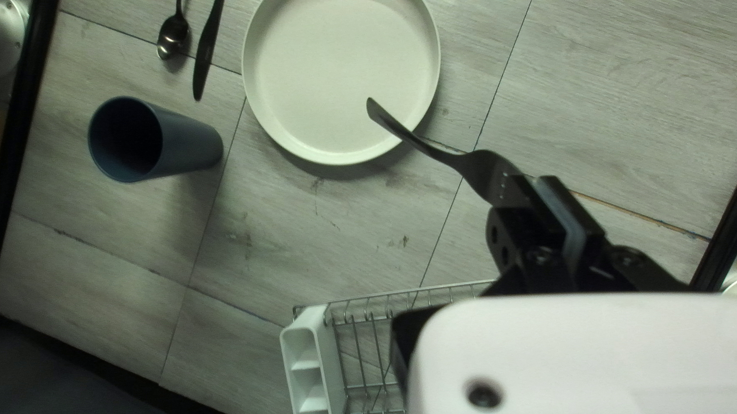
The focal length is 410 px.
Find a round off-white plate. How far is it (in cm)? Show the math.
Pixel: (342, 68)
Opposite edges: (244, 82), (437, 82)
Size in pixels = 437 - 244 = 193 px
Real size ≈ 24.8 cm
Depth = focal length * real size / size in pixels = 410 * 24.8 / 193 = 52.7 cm
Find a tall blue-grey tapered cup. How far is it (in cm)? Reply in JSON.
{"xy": [184, 145], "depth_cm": 47.1}
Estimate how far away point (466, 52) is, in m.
0.513
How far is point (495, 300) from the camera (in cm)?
8.2
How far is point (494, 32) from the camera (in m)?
0.505
